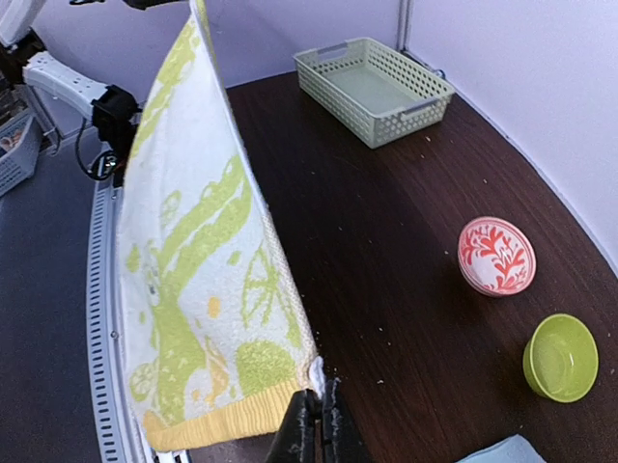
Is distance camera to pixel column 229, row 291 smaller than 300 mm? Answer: yep
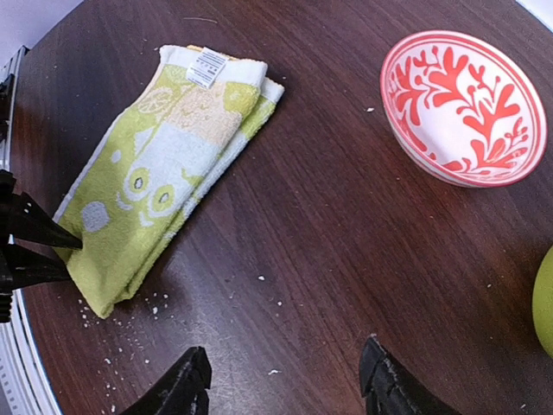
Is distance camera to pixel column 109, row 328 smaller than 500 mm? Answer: yep
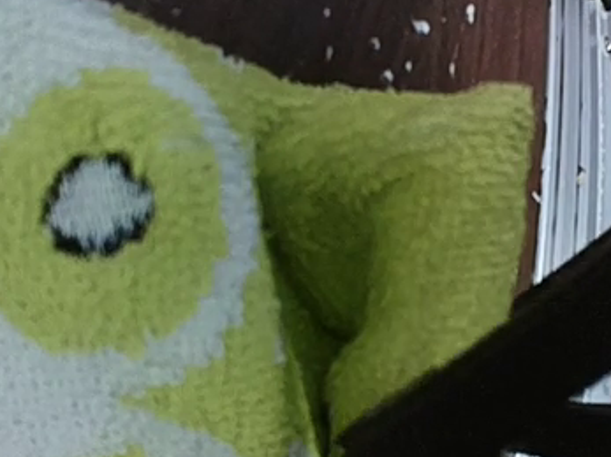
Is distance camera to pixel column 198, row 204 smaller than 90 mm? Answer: yep
